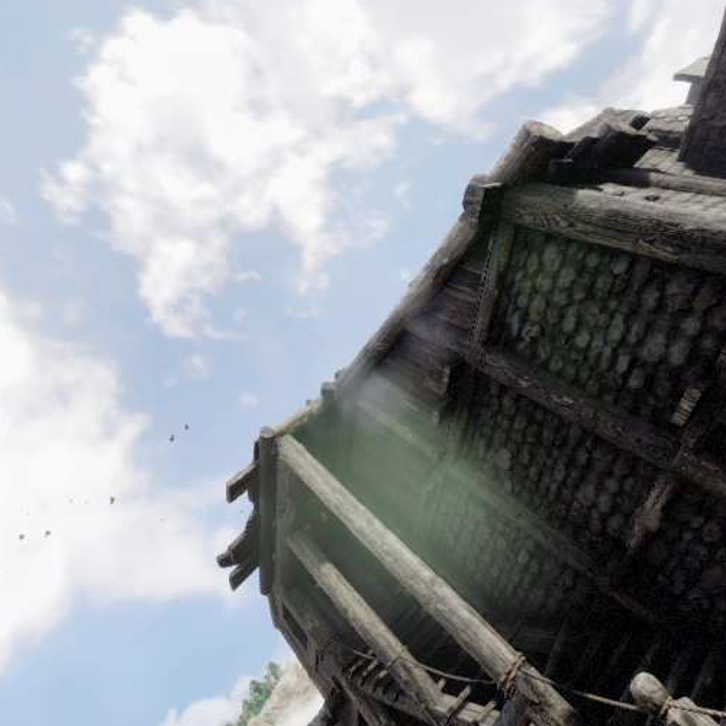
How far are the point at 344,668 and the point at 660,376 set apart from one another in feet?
27.3

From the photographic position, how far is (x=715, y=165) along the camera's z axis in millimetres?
16037

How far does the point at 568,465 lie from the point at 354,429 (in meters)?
4.90

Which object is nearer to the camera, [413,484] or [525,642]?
[525,642]

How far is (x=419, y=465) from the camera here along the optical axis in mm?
9516

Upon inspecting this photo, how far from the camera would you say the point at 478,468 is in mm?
8354

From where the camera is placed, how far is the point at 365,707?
960cm

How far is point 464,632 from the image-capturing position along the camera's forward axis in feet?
20.9

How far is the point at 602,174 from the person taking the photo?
24.8ft

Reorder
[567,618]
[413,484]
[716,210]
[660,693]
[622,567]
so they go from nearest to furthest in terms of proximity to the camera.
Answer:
[660,693] → [716,210] → [622,567] → [567,618] → [413,484]

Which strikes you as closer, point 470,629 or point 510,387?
point 470,629

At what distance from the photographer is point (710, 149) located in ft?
52.0

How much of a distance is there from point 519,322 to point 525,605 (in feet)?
16.8

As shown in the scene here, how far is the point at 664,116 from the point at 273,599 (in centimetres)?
2355

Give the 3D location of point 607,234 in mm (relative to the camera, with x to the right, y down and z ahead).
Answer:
(2744, -1465, 5332)

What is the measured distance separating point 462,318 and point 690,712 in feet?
16.4

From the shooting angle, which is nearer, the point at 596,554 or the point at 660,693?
the point at 660,693

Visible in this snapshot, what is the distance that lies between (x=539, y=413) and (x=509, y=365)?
2.71 feet

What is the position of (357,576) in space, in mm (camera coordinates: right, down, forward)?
(-172, 5245, 11927)

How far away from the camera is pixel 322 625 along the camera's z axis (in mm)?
10654

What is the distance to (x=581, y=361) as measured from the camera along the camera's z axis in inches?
247

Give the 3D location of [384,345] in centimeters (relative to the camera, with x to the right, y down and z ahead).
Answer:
(40, -35, 889)

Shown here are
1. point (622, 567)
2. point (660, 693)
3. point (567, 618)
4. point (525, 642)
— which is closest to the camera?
point (660, 693)
